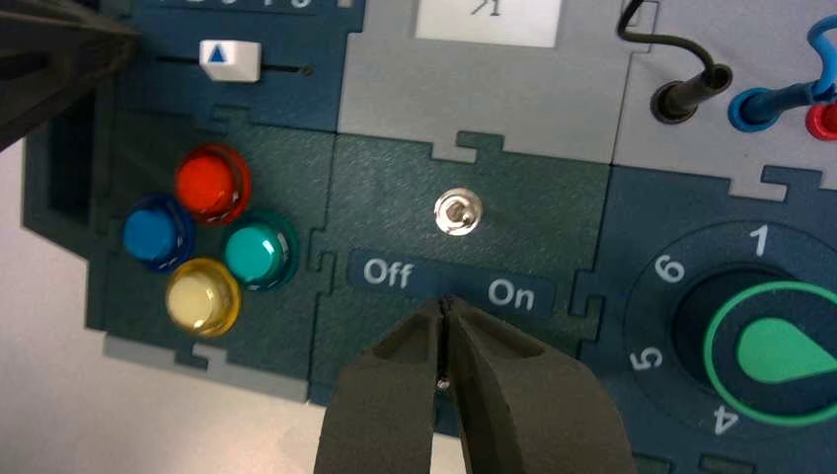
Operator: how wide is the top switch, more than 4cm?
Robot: Nope
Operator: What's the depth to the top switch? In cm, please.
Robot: 15.3cm
